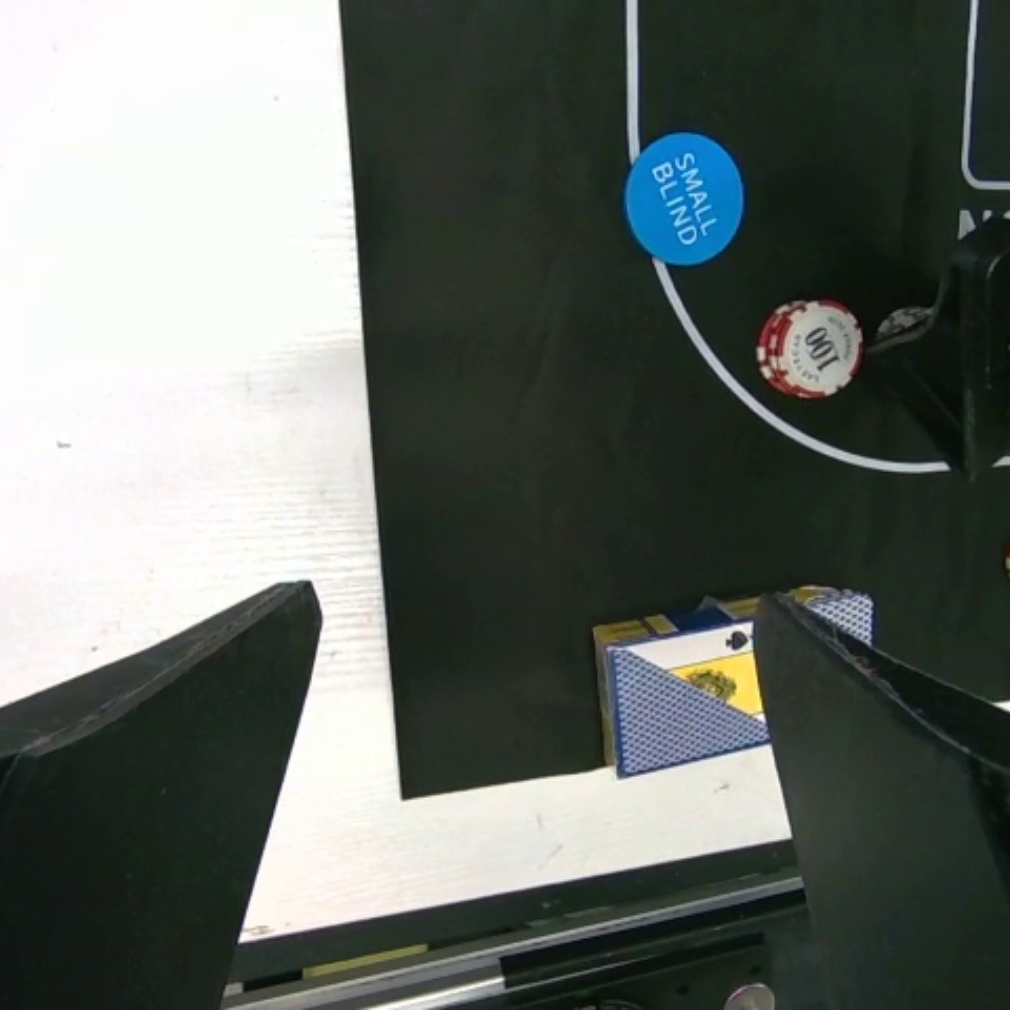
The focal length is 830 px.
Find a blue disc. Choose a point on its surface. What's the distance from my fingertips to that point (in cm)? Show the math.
Where the fingertips would meet: at (531, 610), depth ≈ 14.9 cm
Blue disc: at (682, 190), depth ≈ 32.8 cm
Forward = object depth − fingertip depth = 32.8 − 14.9 = 17.9 cm
Right of the fingertips ≈ 5.4 cm
Down from the fingertips ≈ -14.6 cm
Distance = √(forward² + right² + down²) = √(17.9² + 5.4² + (-14.6)²) = 23.7 cm
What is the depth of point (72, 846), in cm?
7.7
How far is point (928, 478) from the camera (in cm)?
39.1
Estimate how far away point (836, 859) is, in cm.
10.7
